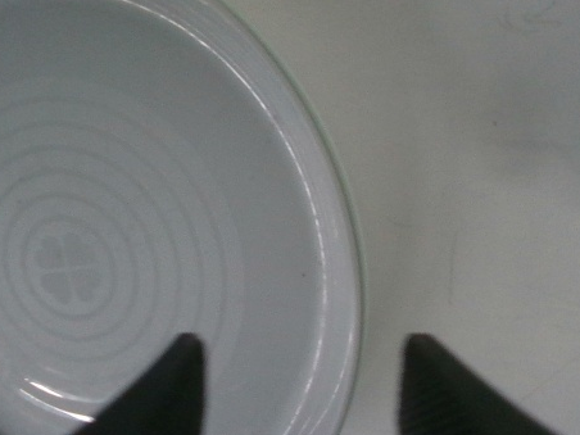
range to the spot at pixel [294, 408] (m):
0.18
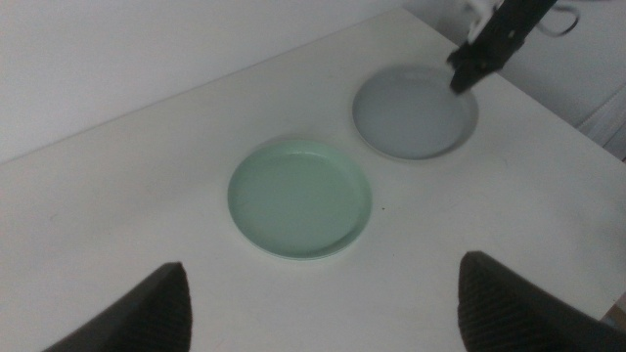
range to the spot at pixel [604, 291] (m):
0.54
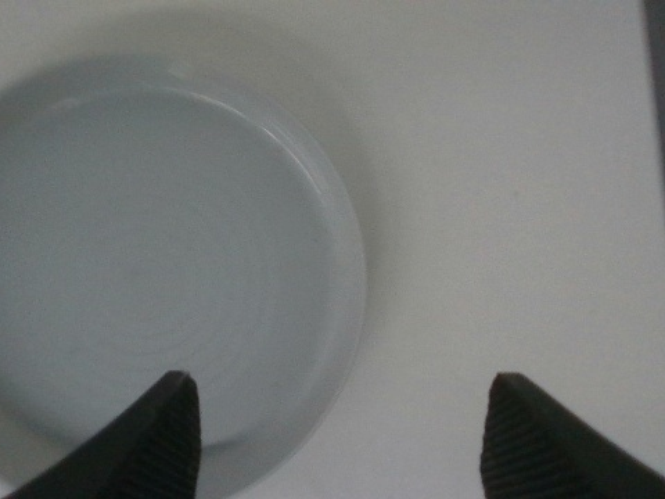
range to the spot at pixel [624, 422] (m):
0.27
